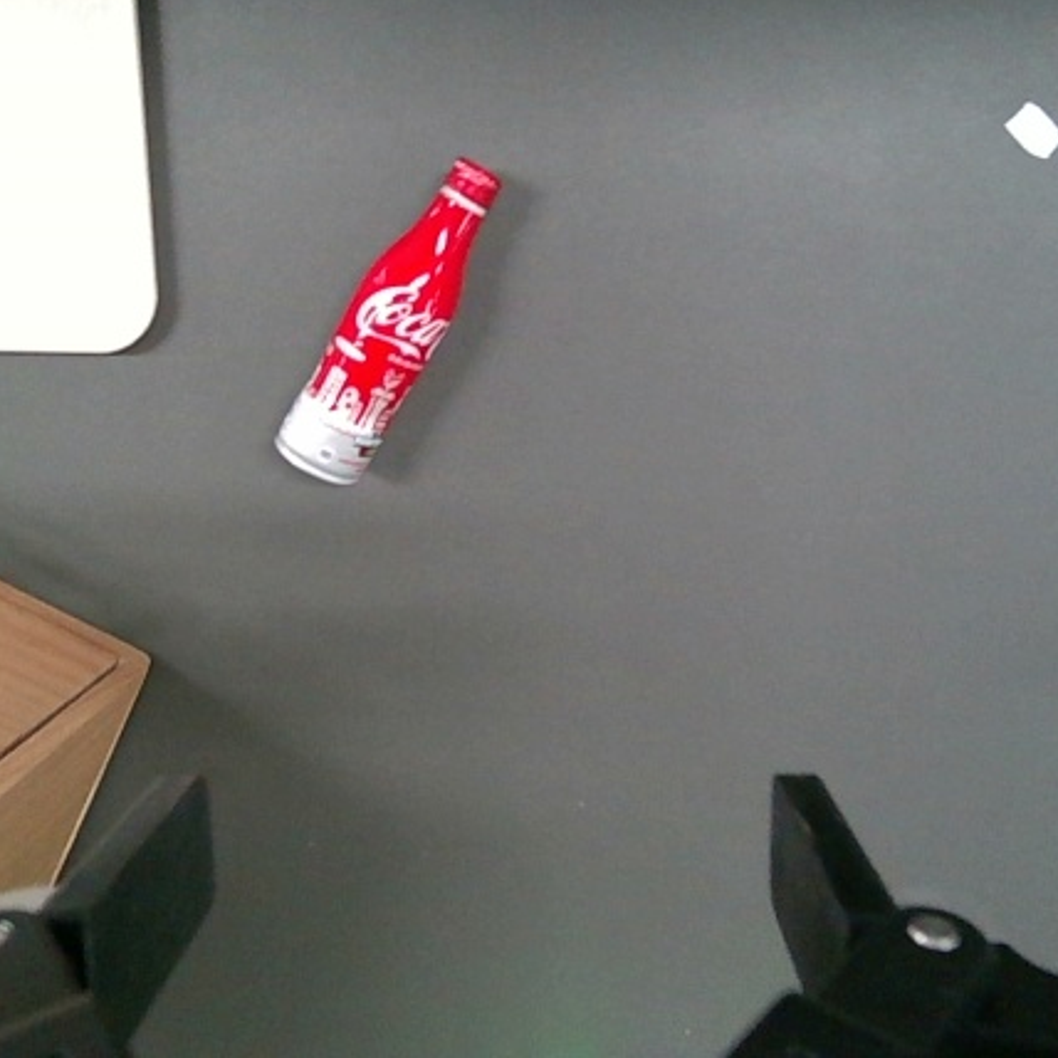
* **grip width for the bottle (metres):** 0.05
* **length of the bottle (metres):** 0.19
